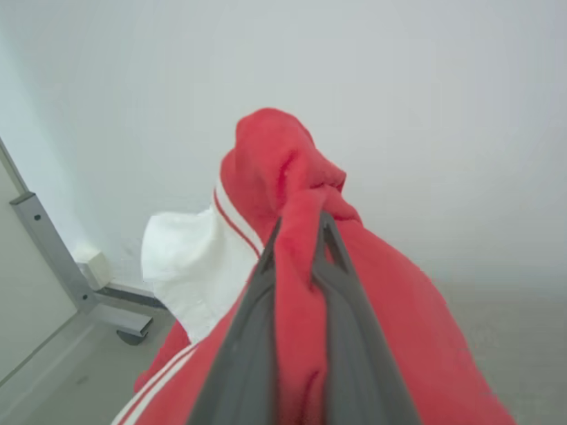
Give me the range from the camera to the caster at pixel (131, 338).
About 79.3 cm.
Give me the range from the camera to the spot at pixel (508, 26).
About 35.4 cm.
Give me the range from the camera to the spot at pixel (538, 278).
About 47.6 cm.
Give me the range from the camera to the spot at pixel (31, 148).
About 72.9 cm.
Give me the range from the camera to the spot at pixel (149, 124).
About 61.9 cm.
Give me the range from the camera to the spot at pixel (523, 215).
About 44.4 cm.
